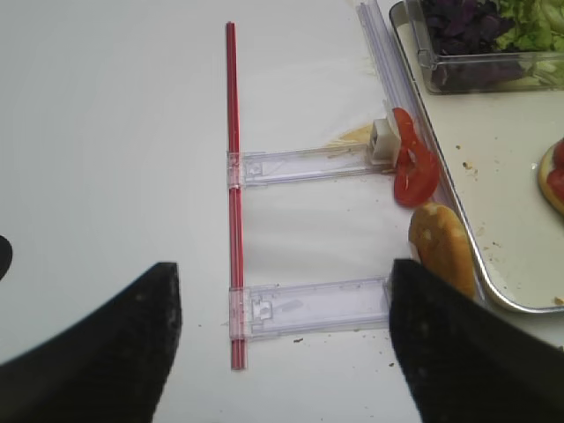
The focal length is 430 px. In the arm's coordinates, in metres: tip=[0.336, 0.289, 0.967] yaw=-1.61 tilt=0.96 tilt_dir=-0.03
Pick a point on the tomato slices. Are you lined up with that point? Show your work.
Tomato slices: at (413, 166)
Spot straight below the gripper: (289, 404)
Error right in the image ≈ 0.113 m
Error up in the image ≈ 0.181 m
Image right, in the arm's axes = (cos(yaw), sin(yaw)) = (cos(-1.61), sin(-1.61)) = (-0.039, -0.999)
Image up, in the arm's axes = (-sin(yaw), cos(yaw)) = (0.999, -0.039)
Move = error right × image right + error up × image up = 0.113 × (-0.039, -0.999) + 0.181 × (0.999, -0.039) = (0.176, -0.120) m
New position = tip + move = (0.336, 0.289) + (0.176, -0.120) = (0.512, 0.169) m
Distance to move = √(0.176² + (-0.120)²) = 0.213 m
Lined up (within 0.02 m)? 0.213 ≥ 0.02, so no
